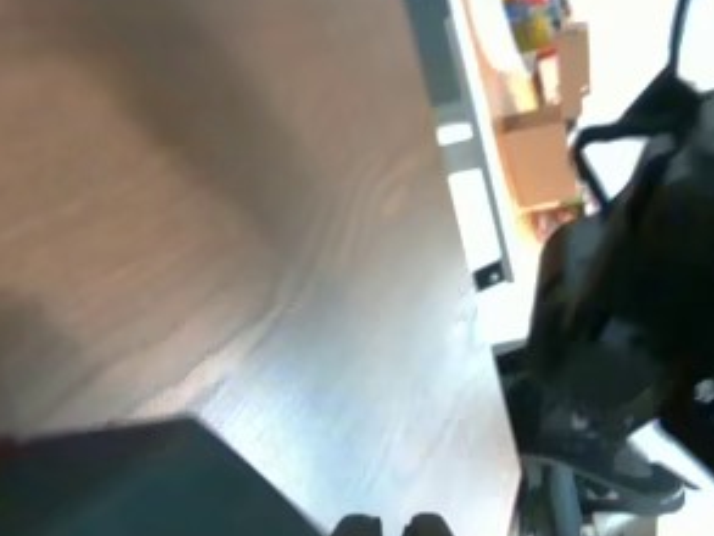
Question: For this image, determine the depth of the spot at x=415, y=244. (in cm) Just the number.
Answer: 82.4

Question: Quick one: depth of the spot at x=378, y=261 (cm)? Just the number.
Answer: 71.7

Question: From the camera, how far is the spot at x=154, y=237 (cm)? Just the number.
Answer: 41.8

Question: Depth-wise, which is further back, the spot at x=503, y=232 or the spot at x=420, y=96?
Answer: spot at x=503, y=232

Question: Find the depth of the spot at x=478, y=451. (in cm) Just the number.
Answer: 91.5

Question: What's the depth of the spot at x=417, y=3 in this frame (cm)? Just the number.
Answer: 120.3

